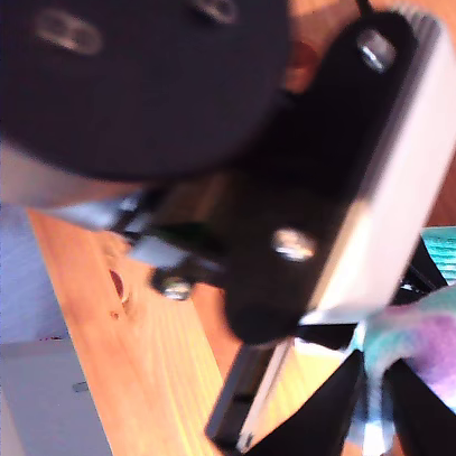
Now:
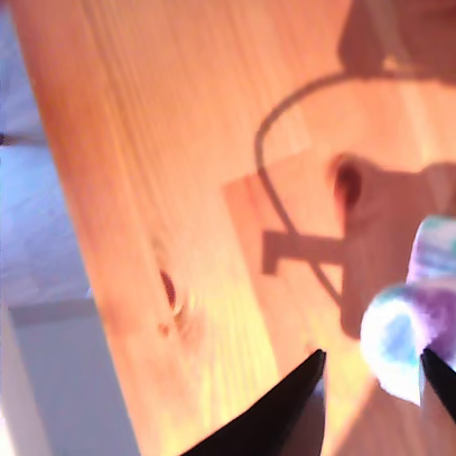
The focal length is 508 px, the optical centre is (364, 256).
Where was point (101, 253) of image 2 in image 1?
[63, 264]
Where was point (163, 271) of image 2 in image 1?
[112, 270]
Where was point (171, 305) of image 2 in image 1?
[120, 295]
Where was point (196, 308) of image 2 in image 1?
[140, 296]
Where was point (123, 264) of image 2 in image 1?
[81, 271]
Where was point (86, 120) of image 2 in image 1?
hidden
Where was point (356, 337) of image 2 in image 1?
hidden
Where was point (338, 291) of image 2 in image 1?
hidden
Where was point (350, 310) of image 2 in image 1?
hidden
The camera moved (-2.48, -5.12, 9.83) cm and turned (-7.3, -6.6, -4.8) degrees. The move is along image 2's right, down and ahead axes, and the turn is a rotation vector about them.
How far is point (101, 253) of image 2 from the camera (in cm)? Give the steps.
Same point in image 1: (63, 264)
Lens distortion: small
Corrected for the turn = (63, 264) rotated by (7.3, 6.6, 4.8) degrees = (138, 179)
Shift in y = 179 - 253 = -74 px
Pixels from centre = 179 - 256 = -77 px
Depth = (focal length * move down - pixels from centre * move ahead) / shift = (508 * (-5.12) - (-77) * 9.83) / (-74) = (-2600.96 - (-756.91)) / (-74) = -1844.05 / (-74) = 24.9 cm
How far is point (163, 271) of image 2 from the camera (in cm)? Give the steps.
Same point in image 1: (112, 270)
Lens distortion: small
Corrected for the turn = (112, 270) rotated by (7.3, 6.6, 4.8) degrees = (182, 188)
Shift in y = 188 - 271 = -83 px
Pixels from centre = 188 - 256 = -68 px
Depth = (focal length * move down - pixels from centre * move ahead) / shift = (508 * (-5.12) - (-68) * 9.83) / (-83) = (-2600.96 - (-668.44)) / (-83) = -1932.52 / (-83) = 23.3 cm
